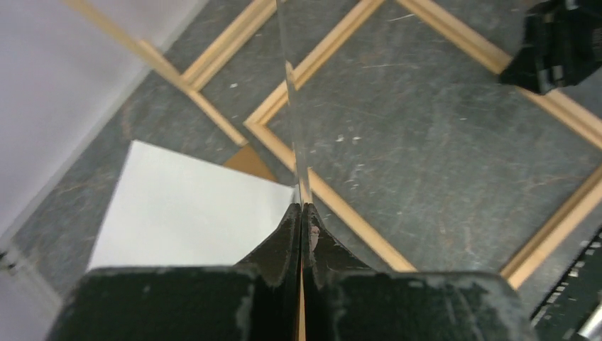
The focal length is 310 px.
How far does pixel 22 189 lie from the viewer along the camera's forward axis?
529 millimetres

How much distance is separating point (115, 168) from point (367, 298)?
1.973 feet

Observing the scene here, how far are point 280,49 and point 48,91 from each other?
0.363 meters

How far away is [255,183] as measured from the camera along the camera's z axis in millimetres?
485

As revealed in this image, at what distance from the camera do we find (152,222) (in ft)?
1.649

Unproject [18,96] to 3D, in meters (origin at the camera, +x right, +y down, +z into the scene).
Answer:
(-0.412, -0.107, 0.437)

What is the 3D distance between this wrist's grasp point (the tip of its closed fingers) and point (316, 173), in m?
0.326

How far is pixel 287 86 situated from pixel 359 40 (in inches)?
5.47

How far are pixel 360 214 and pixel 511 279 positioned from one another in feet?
0.700

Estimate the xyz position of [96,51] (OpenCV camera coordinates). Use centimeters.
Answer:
(-33.3, -19.1, 48.3)

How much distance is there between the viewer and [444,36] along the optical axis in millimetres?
478

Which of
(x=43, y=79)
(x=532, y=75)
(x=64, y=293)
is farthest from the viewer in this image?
(x=64, y=293)

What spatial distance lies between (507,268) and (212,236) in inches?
16.83

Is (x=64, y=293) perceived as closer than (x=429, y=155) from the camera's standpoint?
No

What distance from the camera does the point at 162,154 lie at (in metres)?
0.517

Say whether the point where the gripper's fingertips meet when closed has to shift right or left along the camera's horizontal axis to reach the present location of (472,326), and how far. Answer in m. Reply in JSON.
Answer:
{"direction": "right", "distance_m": 0.018}

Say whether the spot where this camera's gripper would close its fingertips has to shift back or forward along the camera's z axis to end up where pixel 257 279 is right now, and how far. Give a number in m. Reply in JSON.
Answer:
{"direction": "back", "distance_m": 0.113}

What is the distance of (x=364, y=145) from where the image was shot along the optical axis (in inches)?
18.52

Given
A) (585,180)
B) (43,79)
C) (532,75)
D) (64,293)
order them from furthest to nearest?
(64,293) → (43,79) → (585,180) → (532,75)

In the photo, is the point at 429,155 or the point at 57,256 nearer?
the point at 429,155

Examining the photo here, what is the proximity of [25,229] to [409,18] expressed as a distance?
0.749 metres

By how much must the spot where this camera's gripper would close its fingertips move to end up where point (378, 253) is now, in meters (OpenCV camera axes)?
(0.106, 0.099, 0.291)

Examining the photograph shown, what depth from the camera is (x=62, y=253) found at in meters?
0.520

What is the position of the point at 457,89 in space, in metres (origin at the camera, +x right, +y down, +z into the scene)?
(0.230, -0.125, 0.462)

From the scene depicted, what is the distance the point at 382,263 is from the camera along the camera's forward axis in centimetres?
44.1

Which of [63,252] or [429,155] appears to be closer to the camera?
[429,155]

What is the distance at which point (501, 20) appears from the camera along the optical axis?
46.8 cm
